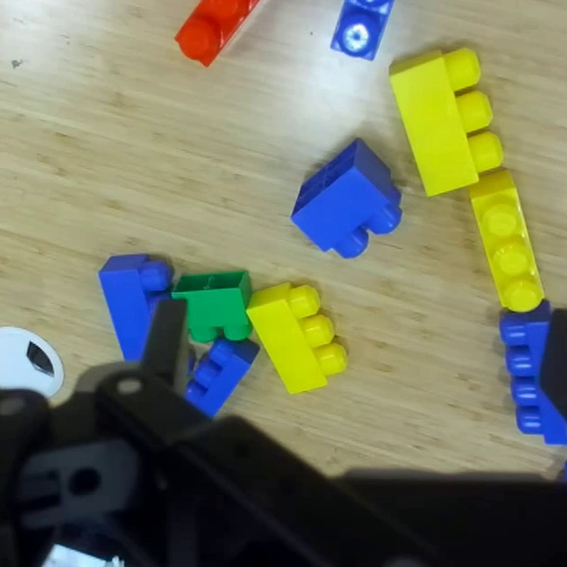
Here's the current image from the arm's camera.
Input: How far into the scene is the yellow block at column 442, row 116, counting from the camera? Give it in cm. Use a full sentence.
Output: Measured from the camera, the yellow block at column 442, row 116 is 46.0 cm away.
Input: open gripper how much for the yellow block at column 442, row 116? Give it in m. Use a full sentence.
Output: A gripper closing on the yellow block at column 442, row 116 needs an opening of about 0.058 m.
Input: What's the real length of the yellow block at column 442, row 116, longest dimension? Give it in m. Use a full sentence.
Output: End to end, the yellow block at column 442, row 116 spans about 0.098 m.
